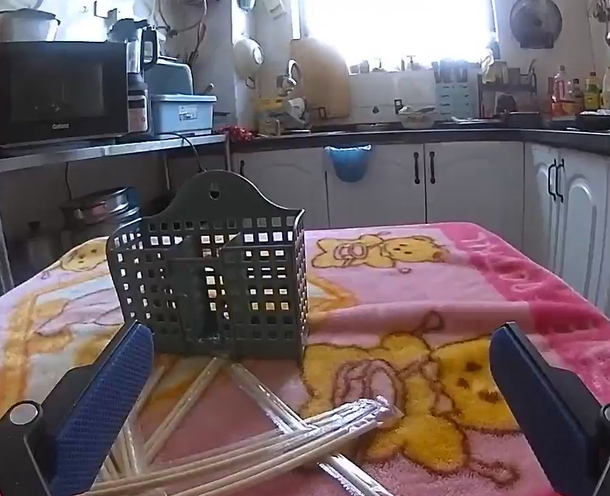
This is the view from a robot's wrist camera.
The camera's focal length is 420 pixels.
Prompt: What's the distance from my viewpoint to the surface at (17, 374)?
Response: 0.321 metres

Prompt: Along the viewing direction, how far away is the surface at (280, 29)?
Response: 2.108 metres

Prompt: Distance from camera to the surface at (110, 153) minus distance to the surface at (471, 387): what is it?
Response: 0.796 metres

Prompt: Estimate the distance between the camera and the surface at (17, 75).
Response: 0.746 metres

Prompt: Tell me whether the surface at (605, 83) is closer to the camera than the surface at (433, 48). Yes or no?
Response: yes

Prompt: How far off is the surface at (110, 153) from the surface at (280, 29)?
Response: 1.468 metres

